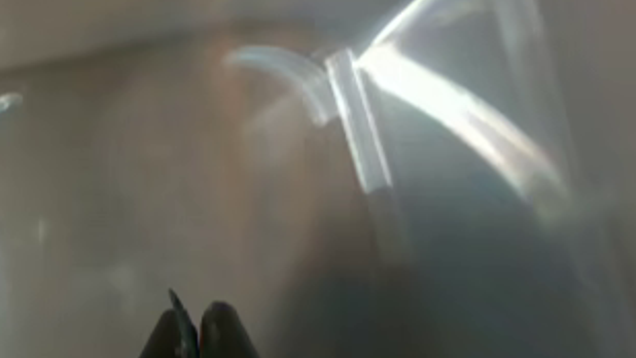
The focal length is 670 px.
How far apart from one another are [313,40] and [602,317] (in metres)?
0.109

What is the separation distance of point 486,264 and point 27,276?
11.9 cm

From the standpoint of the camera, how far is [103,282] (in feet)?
0.513

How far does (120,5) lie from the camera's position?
6.41 inches

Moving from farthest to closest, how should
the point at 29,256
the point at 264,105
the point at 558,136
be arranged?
the point at 558,136 → the point at 264,105 → the point at 29,256

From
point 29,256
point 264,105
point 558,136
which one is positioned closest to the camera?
point 29,256

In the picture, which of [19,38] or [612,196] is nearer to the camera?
[19,38]

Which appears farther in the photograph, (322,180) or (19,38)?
(322,180)

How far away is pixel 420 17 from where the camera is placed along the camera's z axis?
0.628ft

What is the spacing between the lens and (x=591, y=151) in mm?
207

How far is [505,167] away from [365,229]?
45 mm

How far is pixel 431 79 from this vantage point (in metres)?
0.191

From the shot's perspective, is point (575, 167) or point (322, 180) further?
point (575, 167)

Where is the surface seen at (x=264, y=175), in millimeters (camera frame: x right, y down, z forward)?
(-14, -1, 172)

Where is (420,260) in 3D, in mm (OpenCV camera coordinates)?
(26, 21, 185)

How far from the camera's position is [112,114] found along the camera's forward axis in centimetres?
16.0

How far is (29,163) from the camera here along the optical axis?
0.153 m

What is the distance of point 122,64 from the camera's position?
0.162 meters

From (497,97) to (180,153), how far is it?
0.299ft

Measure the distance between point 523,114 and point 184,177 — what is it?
0.099 metres

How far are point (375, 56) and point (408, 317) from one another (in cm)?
6.9

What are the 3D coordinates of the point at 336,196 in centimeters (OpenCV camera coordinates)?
(0.4, 0.4, 17.8)

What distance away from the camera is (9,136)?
152 millimetres
